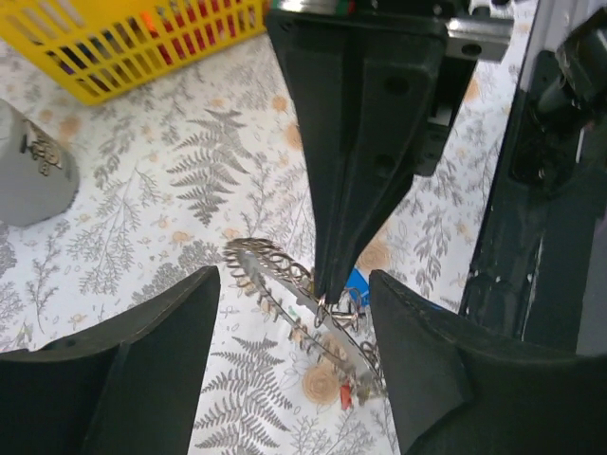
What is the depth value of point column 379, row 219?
19.5 cm
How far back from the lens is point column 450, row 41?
11.7 cm
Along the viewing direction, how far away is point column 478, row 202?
43.7 cm
